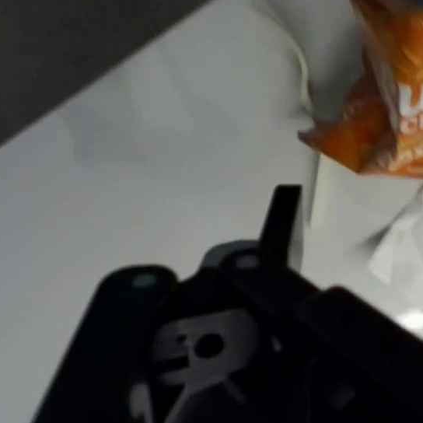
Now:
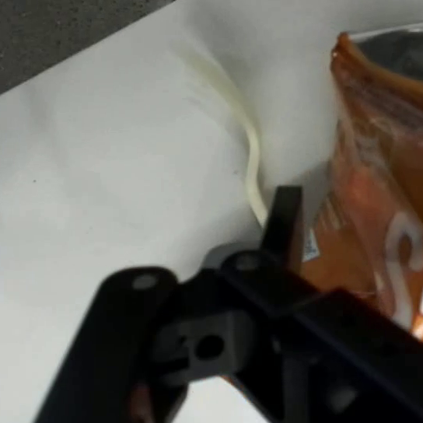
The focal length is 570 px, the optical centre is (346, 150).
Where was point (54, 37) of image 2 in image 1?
[131, 7]
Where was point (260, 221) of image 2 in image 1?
[311, 115]
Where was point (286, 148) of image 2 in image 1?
[324, 67]
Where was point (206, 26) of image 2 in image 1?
out of view
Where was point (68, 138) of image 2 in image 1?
[186, 70]
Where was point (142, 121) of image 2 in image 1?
[232, 56]
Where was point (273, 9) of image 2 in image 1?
out of view
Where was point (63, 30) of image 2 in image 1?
[138, 0]
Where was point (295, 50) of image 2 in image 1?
[326, 1]
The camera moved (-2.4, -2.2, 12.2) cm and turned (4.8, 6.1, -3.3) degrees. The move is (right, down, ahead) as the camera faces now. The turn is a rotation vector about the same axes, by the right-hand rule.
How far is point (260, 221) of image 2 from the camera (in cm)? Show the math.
Match in image 1: (311, 115)
Lens distortion: small
Without the rotation = (311, 115) rotated by (-4.8, -6.1, 3.3) degrees = (250, 159)
Shift in y = 159 - 221 = -62 px
Pixels from centre = 159 - 150 = 9 px
Depth = (focal length · move down - pixels from centre · move ahead) / shift = (570 · (-2.2) - 9 · 12.2) / (-62) = (-1254 - 109.8) / (-62) = -1363.8 / (-62) = 22.0 cm
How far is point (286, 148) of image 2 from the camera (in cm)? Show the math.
Match in image 1: (324, 67)
Lens distortion: small
Without the rotation = (324, 67) rotated by (-4.8, -6.1, 3.3) degrees = (267, 112)
Shift in y = 112 - 148 = -36 px
Pixels from centre = 112 - 150 = -38 px
Depth = (focal length · move down - pixels from centre · move ahead) / shift = (570 · (-2.2) - (-38) · 12.2) / (-36) = (-1254 - (-463.6)) / (-36) = -790.4 / (-36) = 22.0 cm
